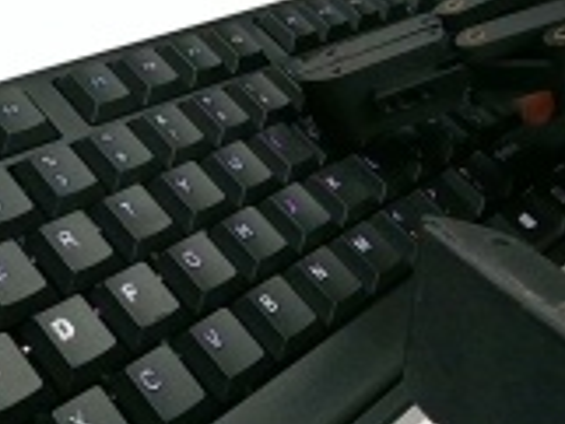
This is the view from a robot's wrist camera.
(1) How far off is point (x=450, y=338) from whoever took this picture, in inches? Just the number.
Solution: 3.8
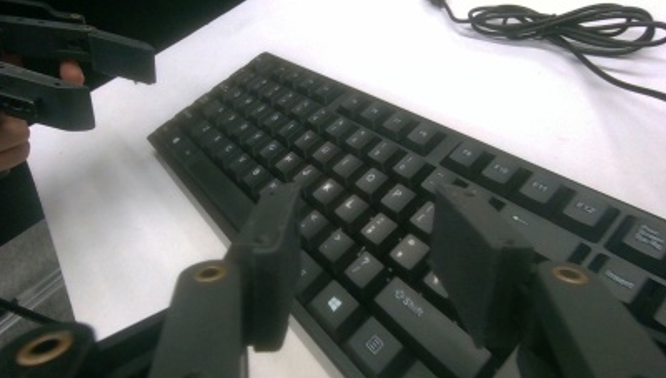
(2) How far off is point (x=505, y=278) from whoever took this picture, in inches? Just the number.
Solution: 2.7
